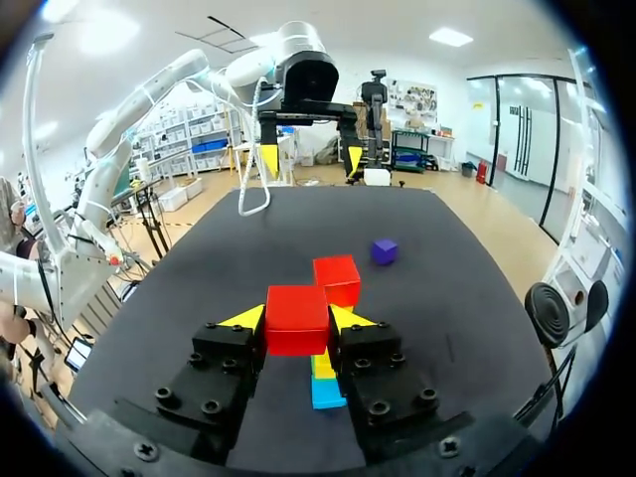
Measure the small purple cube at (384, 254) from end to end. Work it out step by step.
True span ≈ 4.4 cm
Edge pixels: (384, 238), (384, 265)
Span in pixels = 265 − 238 = 27 px
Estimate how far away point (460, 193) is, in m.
2.520
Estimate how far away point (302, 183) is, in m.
3.130
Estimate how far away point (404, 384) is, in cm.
4.6
